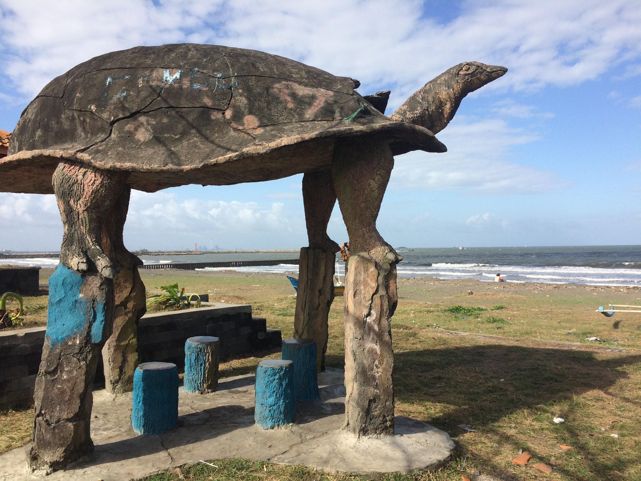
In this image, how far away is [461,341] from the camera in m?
8.52

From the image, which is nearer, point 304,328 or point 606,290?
point 304,328

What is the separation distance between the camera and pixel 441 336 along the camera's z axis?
899 cm

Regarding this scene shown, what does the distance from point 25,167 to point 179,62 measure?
161 cm

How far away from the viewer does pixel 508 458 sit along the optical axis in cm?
375

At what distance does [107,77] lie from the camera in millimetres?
3725

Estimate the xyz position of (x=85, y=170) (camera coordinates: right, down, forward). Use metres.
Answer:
(-1.87, -0.56, 3.53)

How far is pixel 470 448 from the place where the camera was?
3.91 meters

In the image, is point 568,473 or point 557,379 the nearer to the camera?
point 568,473

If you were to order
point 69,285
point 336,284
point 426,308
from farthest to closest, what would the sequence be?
point 336,284, point 426,308, point 69,285

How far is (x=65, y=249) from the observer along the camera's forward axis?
353 centimetres

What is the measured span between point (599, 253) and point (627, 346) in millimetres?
61967

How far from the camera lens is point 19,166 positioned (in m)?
3.80

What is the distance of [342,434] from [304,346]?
4.35 ft

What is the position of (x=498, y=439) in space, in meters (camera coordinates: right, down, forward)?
(1.67, 1.86, 4.14)

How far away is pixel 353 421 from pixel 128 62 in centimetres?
360

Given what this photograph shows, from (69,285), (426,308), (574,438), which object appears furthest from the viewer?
(426,308)

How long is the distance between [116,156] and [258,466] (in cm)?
263

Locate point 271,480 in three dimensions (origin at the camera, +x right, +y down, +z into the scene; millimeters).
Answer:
(-358, 1745, 3219)

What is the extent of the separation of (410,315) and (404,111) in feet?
26.8

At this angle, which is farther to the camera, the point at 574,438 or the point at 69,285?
the point at 574,438

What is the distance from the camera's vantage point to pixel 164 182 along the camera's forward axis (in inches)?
164

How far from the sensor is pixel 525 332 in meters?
9.65
